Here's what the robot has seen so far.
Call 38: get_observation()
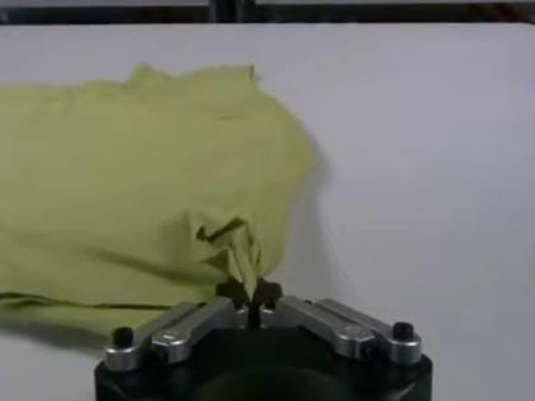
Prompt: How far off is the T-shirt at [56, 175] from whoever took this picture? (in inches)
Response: 13.3

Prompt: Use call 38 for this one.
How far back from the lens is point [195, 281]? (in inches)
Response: 10.5

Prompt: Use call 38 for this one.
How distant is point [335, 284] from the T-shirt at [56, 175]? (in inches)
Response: 9.4

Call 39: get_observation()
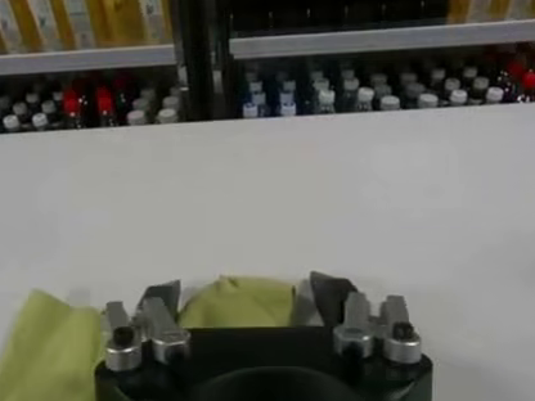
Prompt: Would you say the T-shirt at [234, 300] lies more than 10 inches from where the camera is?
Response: nope

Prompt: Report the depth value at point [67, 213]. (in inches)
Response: 11.5

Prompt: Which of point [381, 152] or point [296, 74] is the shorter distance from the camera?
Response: point [381, 152]

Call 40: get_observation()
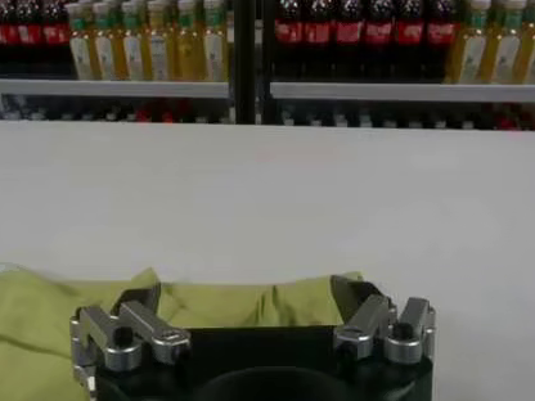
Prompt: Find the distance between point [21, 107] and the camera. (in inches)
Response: 52.6

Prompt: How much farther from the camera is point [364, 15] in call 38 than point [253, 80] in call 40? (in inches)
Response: 9.3

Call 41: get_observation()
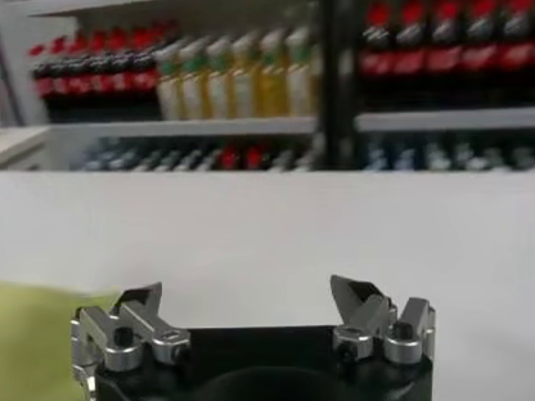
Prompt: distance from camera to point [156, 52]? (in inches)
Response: 45.5

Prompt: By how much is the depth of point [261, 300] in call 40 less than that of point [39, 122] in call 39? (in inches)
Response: 24.1

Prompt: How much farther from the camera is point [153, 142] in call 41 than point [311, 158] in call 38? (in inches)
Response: 44.4

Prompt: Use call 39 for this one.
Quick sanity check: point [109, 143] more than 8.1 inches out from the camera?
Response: yep

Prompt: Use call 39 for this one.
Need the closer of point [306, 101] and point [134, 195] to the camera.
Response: point [134, 195]

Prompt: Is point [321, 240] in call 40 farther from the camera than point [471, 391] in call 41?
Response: yep

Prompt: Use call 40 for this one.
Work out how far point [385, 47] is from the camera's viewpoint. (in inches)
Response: 41.6

